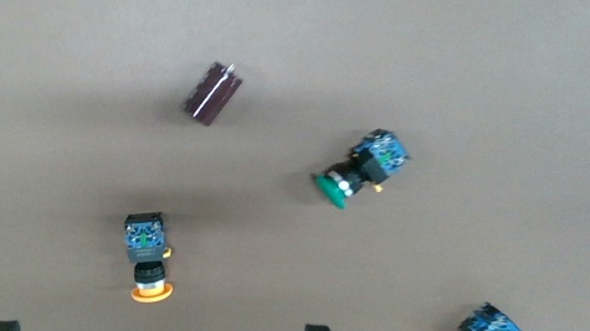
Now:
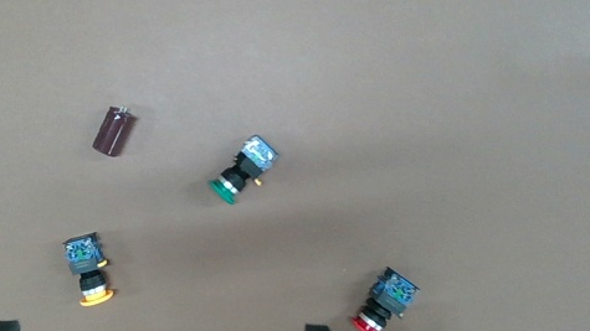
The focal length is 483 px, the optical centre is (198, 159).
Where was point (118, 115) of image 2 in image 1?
[226, 76]
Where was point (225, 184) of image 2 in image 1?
[340, 183]
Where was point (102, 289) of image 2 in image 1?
[161, 284]
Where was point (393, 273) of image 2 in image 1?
[497, 312]
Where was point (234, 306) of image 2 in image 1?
[307, 320]
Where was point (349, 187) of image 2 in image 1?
[471, 208]
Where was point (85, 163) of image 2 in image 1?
[165, 125]
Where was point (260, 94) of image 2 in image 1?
[398, 81]
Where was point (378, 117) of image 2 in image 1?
[525, 133]
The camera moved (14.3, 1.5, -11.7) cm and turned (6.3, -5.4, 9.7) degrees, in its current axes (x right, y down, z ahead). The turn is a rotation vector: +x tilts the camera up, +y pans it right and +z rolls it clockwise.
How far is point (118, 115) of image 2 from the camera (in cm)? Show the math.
Match in image 1: (226, 76)
Lens distortion: small
Corrected for the turn = (226, 76) rotated by (-6.3, 5.4, -9.7) degrees = (261, 122)
Disparity in x = 261 - 118 = 143 px
Pixels from centre = 261 - 198 = 63 px
Depth = (focal length · move right - pixels from centre · move ahead) / disparity = (483 · 14.3 - 63 · (-11.7)) / 143 = (6906.9 - (-737.1)) / 143 = 7644 / 143 = 53.5 cm
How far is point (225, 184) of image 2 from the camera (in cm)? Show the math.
Match in image 1: (340, 183)
Lens distortion: small
Corrected for the turn = (340, 183) rotated by (-6.3, 5.4, -9.7) degrees = (399, 209)
Disparity in x = 399 - 225 = 174 px
Pixels from centre = 399 - 198 = 201 px
Depth = (focal length · move right - pixels from centre · move ahead) / disparity = (483 · 14.3 - 201 · (-11.7)) / 174 = (6906.9 - (-2351.7)) / 174 = 9258.6 / 174 = 53.2 cm
